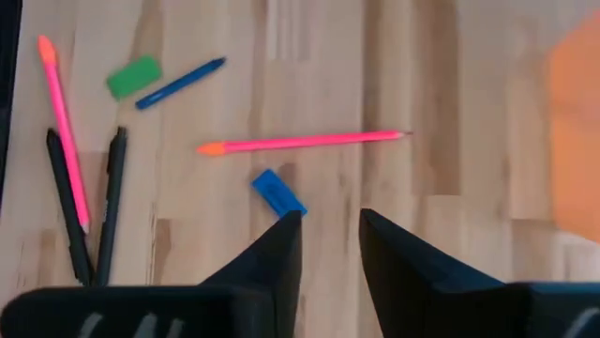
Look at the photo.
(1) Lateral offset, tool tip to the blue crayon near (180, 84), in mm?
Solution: Looks like 123 mm left.
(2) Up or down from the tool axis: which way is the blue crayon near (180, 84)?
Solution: In the gripper frame, pointing straight at the blue crayon near (180, 84) requires the gripper to move up.
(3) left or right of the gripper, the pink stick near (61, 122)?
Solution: Left, I think.
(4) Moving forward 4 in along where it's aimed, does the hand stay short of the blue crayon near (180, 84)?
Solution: Yes.
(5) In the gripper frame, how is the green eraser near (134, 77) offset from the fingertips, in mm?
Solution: Shift 165 mm left, 38 mm up and 186 mm forward.
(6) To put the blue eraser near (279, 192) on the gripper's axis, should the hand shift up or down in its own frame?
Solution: To aim directly at the blue eraser near (279, 192), the end effector must shift, in its own frame, down.
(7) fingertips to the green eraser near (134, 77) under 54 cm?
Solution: Yes.
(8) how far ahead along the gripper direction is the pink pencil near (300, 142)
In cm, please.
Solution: 16.0 cm ahead.
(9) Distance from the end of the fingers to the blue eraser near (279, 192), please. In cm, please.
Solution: Estimated at 15.5 cm.
